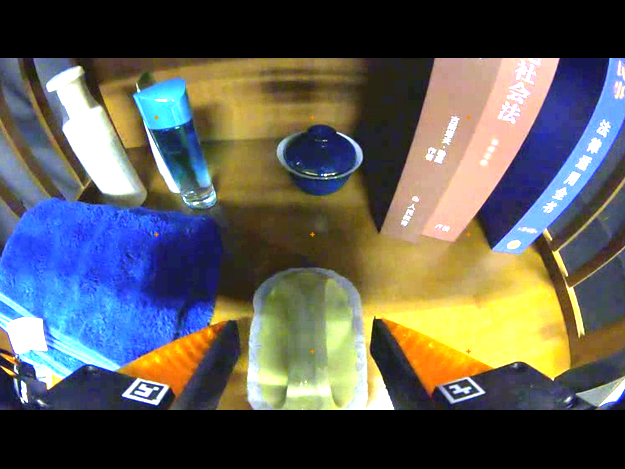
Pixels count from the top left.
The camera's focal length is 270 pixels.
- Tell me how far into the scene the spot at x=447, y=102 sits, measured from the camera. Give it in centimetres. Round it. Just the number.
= 12
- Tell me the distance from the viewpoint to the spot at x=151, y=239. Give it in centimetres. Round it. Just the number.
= 16
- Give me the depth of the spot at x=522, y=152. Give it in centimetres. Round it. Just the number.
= 17
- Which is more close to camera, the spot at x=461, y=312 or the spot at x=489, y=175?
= spot at x=489, y=175
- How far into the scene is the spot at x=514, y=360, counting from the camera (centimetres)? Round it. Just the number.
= 16
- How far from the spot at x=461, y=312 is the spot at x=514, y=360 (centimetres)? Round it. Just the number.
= 8
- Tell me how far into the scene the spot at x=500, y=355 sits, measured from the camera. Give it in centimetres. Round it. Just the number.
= 17
